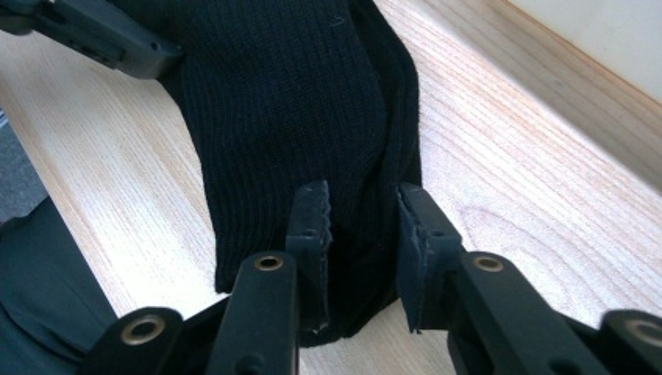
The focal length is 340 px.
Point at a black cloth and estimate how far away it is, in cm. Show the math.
Location: (291, 85)
Edge pixels: (203, 178), (417, 100)
Span in the image = √((417 - 203)² + (178 - 100)²) = 228 px
Real span ≈ 7.2 cm
Depth = focal length · real span / span in the image = 340 · 7.2 / 228 = 10.7 cm
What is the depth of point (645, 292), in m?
0.107
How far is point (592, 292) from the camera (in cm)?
11.0
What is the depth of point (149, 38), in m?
0.119
